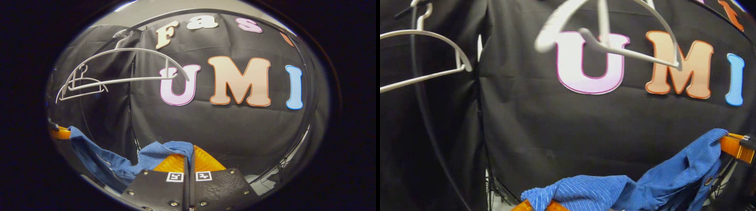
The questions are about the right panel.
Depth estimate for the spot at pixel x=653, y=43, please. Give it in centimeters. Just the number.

56.0

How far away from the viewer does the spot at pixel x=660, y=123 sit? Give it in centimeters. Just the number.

63.1

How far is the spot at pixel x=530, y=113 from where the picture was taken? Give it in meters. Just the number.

0.722

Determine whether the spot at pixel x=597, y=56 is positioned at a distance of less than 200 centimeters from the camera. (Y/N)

Y

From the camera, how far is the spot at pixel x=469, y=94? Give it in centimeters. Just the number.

65.6

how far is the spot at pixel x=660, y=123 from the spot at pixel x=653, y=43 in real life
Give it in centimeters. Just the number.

36.4

